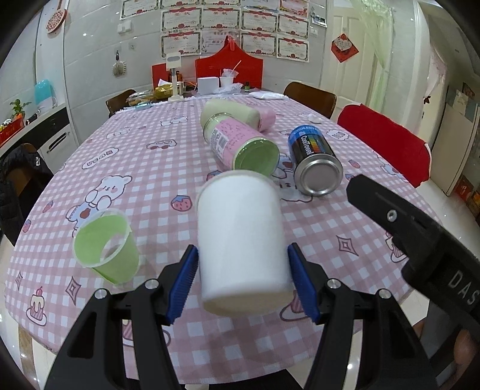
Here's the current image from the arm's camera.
Give your best guess for how wide the white paper cup @ [241, 240] is. [inches] Roughly is fine. Answer: 2 inches
I need to know which of the white paper cup @ [241, 240] and the green plastic cup @ [103, 244] is farther from the camera. Answer: the green plastic cup
Estimate how far from the lens the red-covered chair @ [387, 144] is. [inches] Roughly is fine. Answer: 19 inches
dist the red-covered chair @ [387, 144] to the green plastic cup @ [103, 244]? [inches] Roughly is fine. Answer: 31 inches
